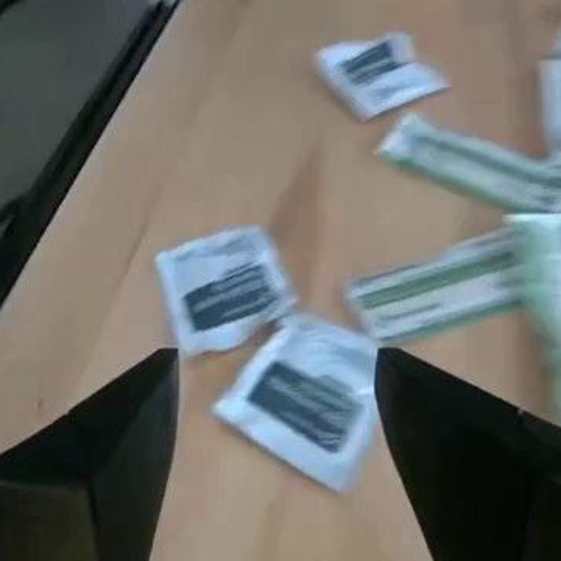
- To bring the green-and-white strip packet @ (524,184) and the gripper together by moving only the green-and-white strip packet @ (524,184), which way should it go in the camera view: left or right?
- Left
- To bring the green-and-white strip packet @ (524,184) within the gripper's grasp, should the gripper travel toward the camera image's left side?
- No
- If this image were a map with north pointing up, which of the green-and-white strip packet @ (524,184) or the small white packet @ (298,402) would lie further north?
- The green-and-white strip packet
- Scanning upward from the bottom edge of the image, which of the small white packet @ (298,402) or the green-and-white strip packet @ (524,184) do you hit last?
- The green-and-white strip packet
